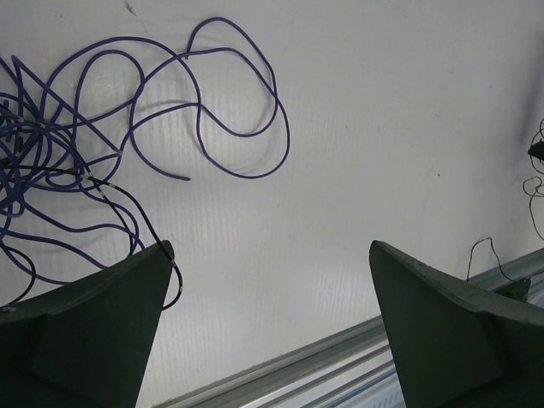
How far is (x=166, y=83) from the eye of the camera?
0.648ft

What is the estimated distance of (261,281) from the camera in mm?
277

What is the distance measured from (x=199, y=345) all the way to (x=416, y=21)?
0.329 meters

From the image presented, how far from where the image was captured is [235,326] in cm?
27.5

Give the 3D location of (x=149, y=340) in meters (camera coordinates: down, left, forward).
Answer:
(0.050, 0.046, 0.120)

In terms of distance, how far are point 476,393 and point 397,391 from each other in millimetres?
469

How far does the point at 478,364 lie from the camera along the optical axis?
0.069 metres

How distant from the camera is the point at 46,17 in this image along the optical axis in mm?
161

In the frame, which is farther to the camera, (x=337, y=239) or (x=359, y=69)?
(x=337, y=239)

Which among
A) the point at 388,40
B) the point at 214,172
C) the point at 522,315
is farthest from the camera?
the point at 388,40

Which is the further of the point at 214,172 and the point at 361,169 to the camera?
the point at 361,169

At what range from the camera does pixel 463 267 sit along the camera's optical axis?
464 millimetres

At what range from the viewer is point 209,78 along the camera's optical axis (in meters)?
0.210

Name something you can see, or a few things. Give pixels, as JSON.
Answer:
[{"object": "black strand", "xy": [146, 219]}]

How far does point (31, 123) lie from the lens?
0.540ft

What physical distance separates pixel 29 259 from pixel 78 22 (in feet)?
0.426

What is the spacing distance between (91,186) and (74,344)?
13.5 cm

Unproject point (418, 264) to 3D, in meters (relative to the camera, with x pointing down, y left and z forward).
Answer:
(0.020, -0.048, 0.110)
